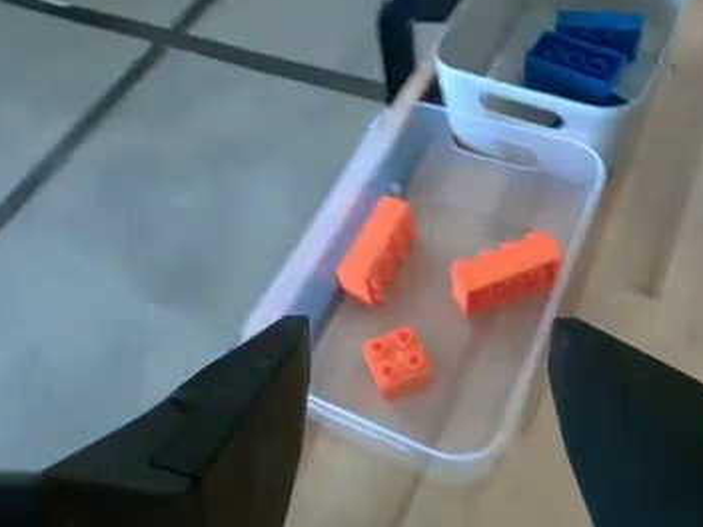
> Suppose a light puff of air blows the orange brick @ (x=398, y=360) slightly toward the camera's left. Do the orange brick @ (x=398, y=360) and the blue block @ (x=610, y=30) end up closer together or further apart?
further apart
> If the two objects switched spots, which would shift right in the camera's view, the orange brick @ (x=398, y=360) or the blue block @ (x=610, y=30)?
the orange brick
